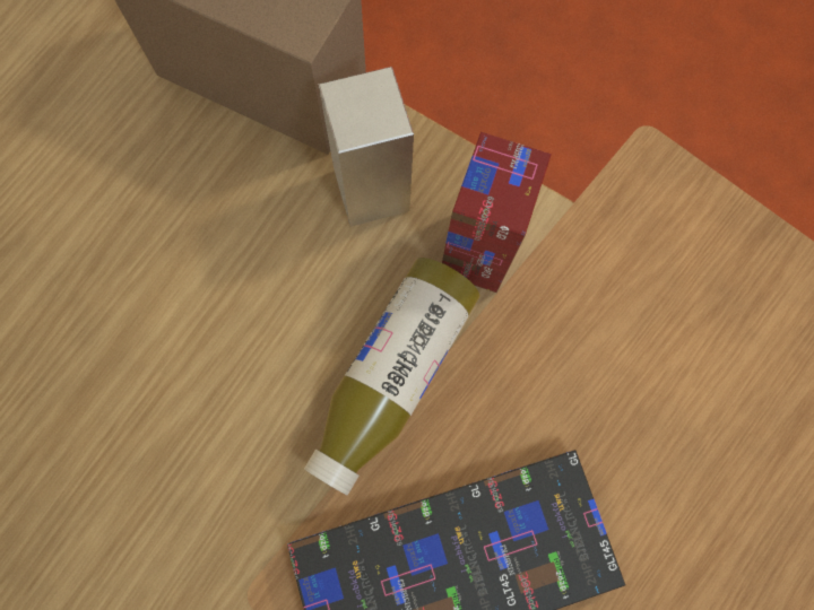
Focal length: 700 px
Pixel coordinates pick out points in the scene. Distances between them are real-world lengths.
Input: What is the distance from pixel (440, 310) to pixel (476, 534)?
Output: approximately 132 mm
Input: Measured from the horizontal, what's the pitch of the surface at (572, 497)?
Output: approximately 0 degrees
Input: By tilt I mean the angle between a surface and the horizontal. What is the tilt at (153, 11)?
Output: approximately 90 degrees
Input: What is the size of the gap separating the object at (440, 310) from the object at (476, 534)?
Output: approximately 16 mm
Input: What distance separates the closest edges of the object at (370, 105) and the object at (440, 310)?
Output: approximately 43 mm
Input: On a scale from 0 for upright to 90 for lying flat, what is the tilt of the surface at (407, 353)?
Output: approximately 79 degrees
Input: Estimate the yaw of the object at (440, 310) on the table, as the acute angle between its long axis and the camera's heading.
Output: approximately 27 degrees
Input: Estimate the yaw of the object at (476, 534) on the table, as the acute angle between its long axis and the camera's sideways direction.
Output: approximately 17 degrees
